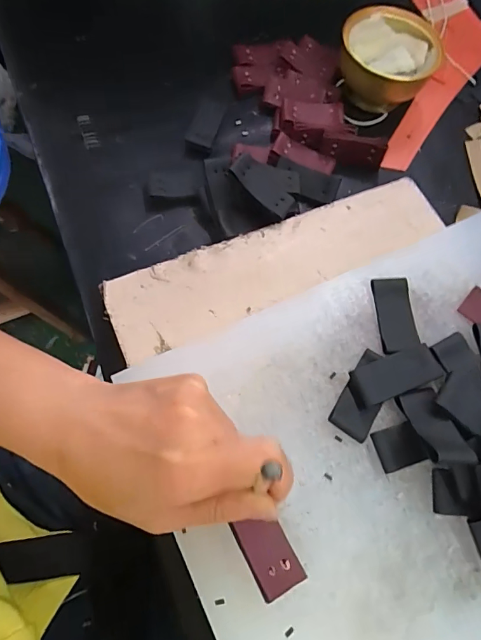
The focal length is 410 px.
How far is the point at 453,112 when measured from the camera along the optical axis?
0.46 metres

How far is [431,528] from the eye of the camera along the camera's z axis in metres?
0.25

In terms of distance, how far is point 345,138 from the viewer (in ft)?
1.31

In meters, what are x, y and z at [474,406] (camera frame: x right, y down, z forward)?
(0.154, 0.057, 0.268)

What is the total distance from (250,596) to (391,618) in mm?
85

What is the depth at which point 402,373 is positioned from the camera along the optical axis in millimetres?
279

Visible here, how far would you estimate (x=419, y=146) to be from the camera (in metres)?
0.43

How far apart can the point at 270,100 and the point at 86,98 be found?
0.649ft

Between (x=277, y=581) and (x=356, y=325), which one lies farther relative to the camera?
(x=356, y=325)

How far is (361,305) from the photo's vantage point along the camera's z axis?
1.021ft

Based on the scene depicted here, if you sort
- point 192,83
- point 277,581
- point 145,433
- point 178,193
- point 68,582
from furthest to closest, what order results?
point 192,83 > point 178,193 > point 68,582 > point 277,581 > point 145,433

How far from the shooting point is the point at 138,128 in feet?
1.42

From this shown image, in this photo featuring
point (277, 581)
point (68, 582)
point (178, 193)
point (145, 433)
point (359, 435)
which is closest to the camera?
point (145, 433)

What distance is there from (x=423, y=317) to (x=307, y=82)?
0.29 m

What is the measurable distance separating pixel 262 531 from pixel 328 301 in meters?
0.17

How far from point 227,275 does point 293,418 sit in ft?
0.42

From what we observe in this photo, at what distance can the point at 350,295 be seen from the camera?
31.3cm

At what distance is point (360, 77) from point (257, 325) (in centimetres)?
29.0

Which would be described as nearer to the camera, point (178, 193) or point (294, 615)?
point (294, 615)

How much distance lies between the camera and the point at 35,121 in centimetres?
42.3

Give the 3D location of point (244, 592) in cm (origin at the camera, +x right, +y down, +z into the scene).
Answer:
(0.2, 15.6, 23.3)

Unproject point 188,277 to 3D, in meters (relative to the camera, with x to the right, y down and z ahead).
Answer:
(-0.042, -0.034, 0.335)

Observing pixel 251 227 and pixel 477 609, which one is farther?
pixel 251 227
